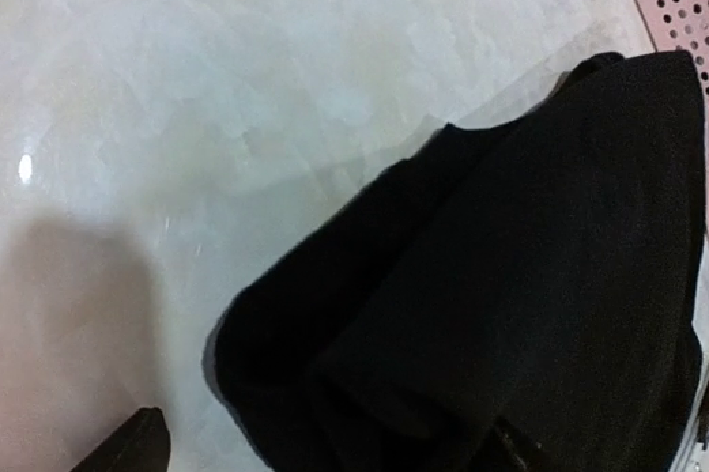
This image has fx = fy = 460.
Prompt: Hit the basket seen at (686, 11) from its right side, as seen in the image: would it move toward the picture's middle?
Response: yes

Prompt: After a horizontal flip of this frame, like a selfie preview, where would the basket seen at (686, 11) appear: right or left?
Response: left

